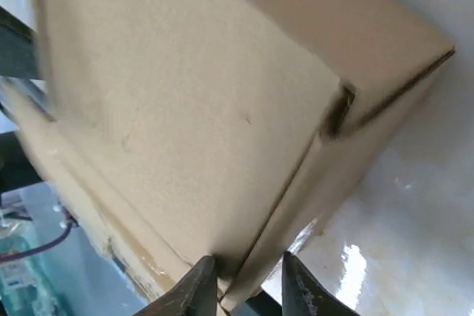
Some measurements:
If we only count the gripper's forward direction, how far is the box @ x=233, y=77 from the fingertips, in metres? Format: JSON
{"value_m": 0.007}
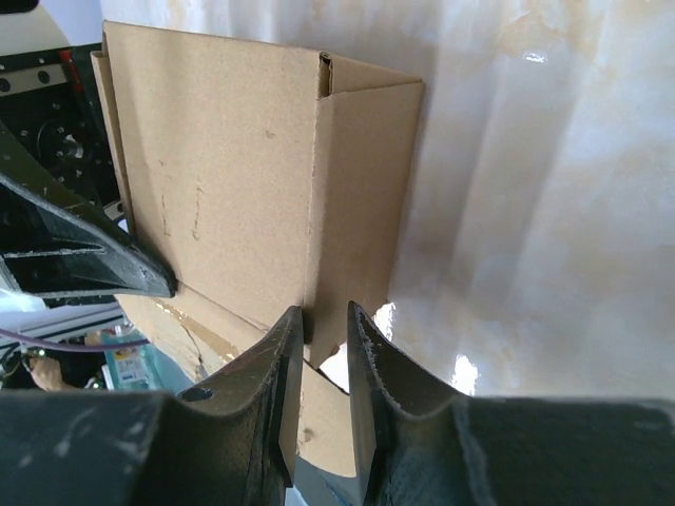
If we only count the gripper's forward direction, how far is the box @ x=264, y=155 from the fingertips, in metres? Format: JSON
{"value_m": 0.025}
